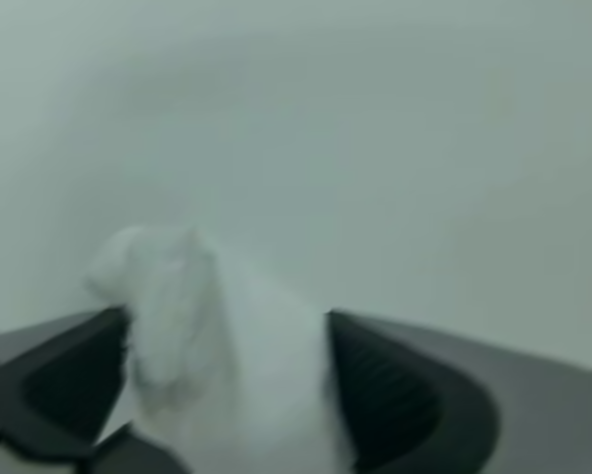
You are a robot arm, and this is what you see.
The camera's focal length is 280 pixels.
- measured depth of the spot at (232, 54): 0.203 m
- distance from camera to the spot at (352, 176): 0.192 m
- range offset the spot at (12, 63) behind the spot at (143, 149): 0.033 m
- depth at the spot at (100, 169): 0.210 m
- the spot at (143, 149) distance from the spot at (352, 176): 0.173 m
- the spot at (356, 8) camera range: 0.196 m
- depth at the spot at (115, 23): 0.220 m
